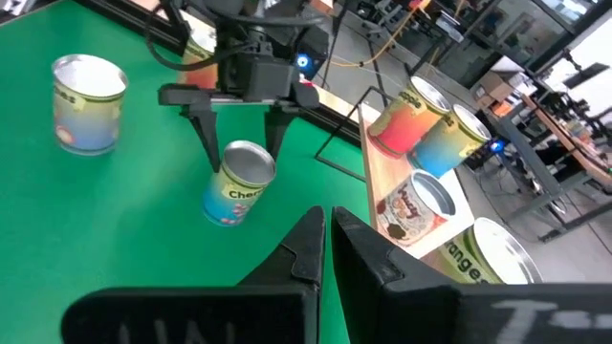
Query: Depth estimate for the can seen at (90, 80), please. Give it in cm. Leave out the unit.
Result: 33.4
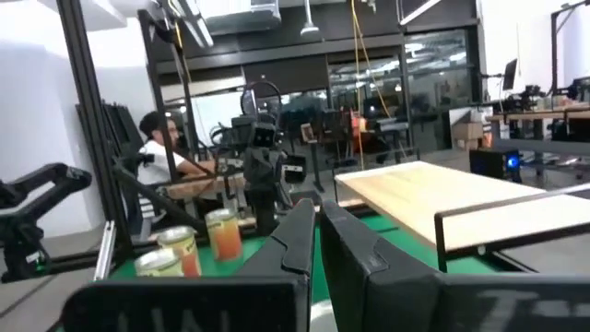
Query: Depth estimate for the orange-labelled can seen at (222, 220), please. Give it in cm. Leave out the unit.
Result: 66.3
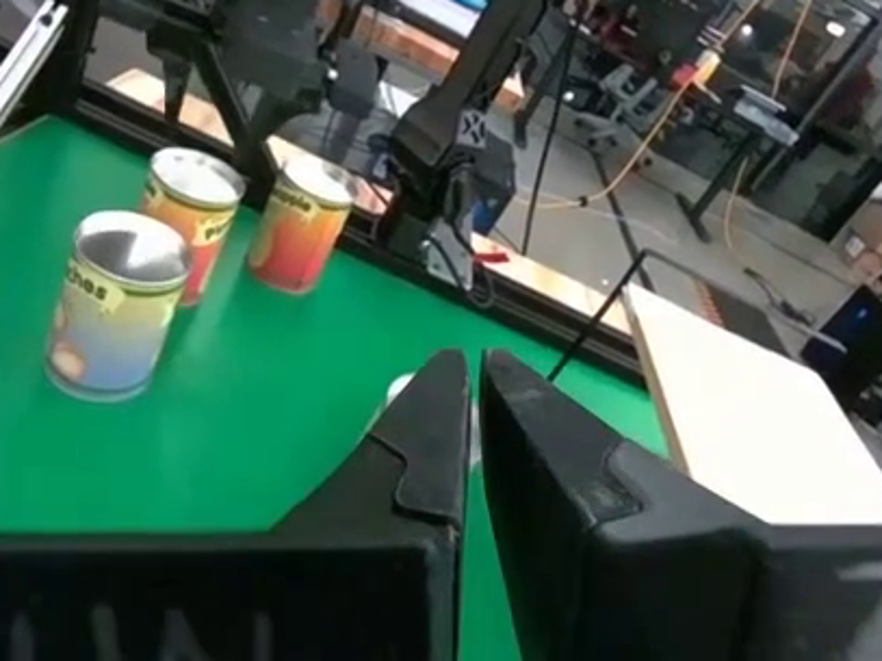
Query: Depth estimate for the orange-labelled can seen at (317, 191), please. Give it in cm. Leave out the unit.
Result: 58.9
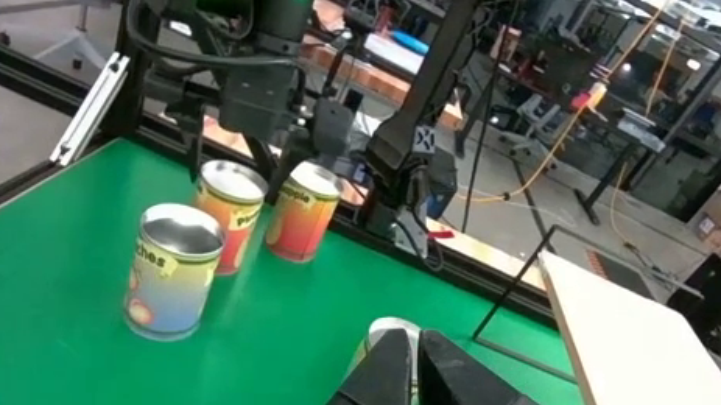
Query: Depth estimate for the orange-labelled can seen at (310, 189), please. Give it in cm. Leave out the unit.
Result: 57.9
